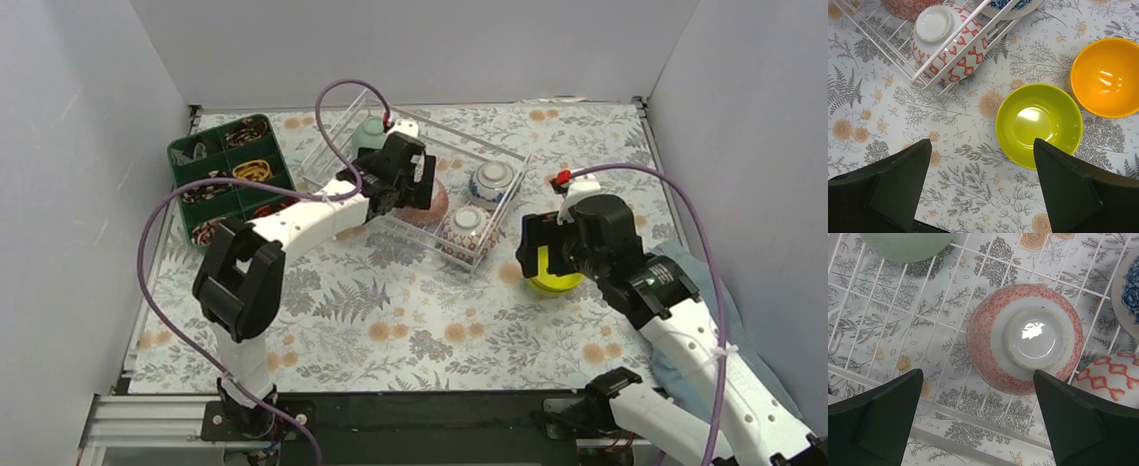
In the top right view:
fingertip plane to the orange bowl at <1106, 77> (centimetres) = 15.7
distance from camera to the smooth lime-yellow bowl at <1039, 125> (centimetres) = 28.9
axial distance tip to the red-and-white diamond-patterned bowl at <956, 48> (centimetres) = 14.1
hand lateral shift for the orange bowl at <1106, 77> (centimetres) = right by 19.1
the red-and-white diamond-patterned bowl at <956, 48> lateral offset (centimetres) = left by 3.4
lateral correction for the smooth lime-yellow bowl at <1039, 125> = right
